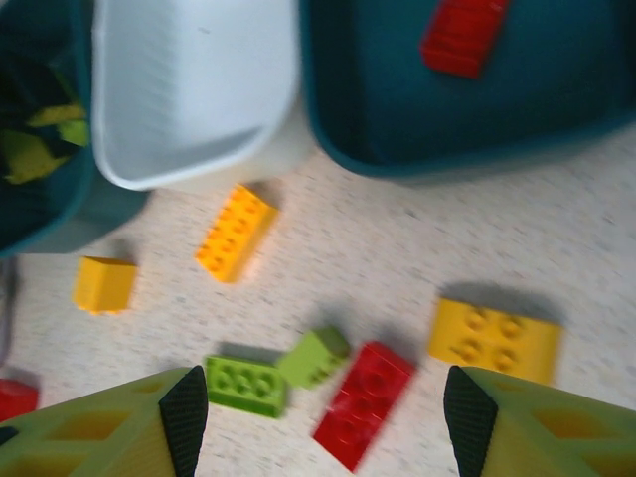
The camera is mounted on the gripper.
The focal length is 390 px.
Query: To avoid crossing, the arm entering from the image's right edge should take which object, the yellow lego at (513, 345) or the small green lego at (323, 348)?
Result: the yellow lego
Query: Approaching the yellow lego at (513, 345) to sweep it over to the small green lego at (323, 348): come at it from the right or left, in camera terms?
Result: right
